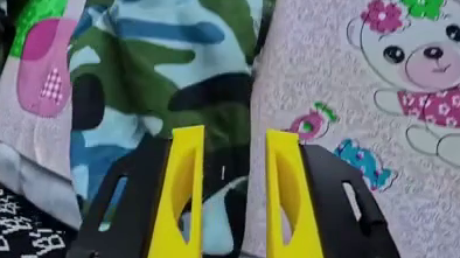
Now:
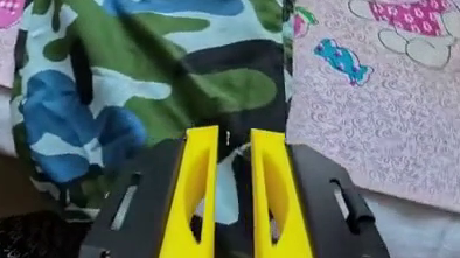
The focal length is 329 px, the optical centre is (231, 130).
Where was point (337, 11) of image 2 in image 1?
[361, 105]
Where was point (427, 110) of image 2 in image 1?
[456, 217]
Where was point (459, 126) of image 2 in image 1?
out of view
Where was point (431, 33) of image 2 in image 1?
out of view
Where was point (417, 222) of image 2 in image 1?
out of view
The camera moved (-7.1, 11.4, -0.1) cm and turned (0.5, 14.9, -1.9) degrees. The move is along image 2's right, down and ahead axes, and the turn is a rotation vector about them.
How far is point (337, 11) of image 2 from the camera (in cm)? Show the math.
In image 1: (361, 105)
Lens distortion: too large to triangulate
Depth ≈ 34.3 cm
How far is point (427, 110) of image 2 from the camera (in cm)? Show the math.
In image 1: (456, 217)
Lens distortion: too large to triangulate
Depth ≈ 31.6 cm
